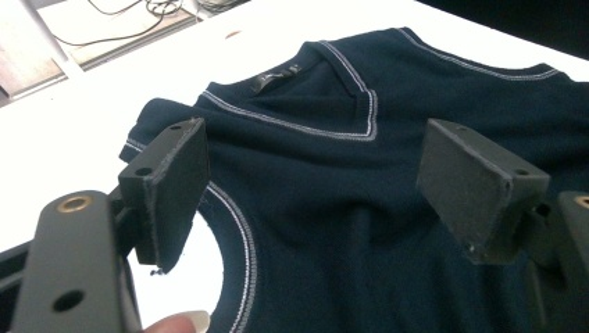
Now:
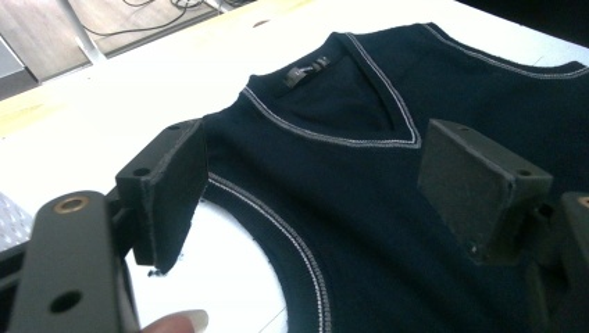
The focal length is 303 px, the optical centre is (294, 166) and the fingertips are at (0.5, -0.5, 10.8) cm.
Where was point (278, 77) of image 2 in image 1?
[248, 83]
